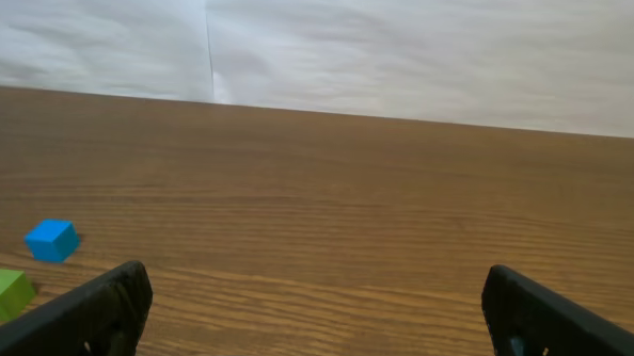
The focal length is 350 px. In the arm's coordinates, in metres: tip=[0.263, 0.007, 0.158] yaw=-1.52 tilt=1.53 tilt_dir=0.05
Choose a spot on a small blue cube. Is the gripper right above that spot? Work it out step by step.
Small blue cube: pixel (51, 240)
Spot straight below the gripper: below the picture
Error right in the picture ≈ -0.227 m
Error up in the picture ≈ 0.160 m
Picture right, in the arm's axes = (cos(yaw), sin(yaw)) = (cos(-1.52), sin(-1.52)) = (0.051, -0.999)
Picture up, in the arm's axes = (-sin(yaw), cos(yaw)) = (0.999, 0.051)
Move = error right × picture right + error up × picture up = -0.227 × (0.051, -0.999) + 0.160 × (0.999, 0.051) = (0.148, 0.235) m
Target = tip + move = (0.263, 0.007) + (0.148, 0.235) = (0.411, 0.242) m
Length of the move = √(0.148² + 0.235²) = 0.278 m
Lined up (within 0.02 m)? 0.278 ≥ 0.02, so no
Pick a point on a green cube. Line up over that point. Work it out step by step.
Green cube: pixel (3, 290)
Spot straight below the gripper: below the picture
Error right in the picture ≈ -0.224 m
Error up in the picture ≈ 0.103 m
Picture right, in the arm's axes = (cos(yaw), sin(yaw)) = (cos(-1.52), sin(-1.52)) = (0.051, -0.999)
Picture up, in the arm's axes = (-sin(yaw), cos(yaw)) = (0.999, 0.051)
Move = error right × picture right + error up × picture up = -0.224 × (0.051, -0.999) + 0.103 × (0.999, 0.051) = (0.091, 0.229) m
Target = tip + move = (0.263, 0.007) + (0.091, 0.229) = (0.354, 0.236) m
Length of the move = √(0.091² + 0.229²) = 0.246 m
Already lined up (within 0.02 m)? 0.246 ≥ 0.02, so no
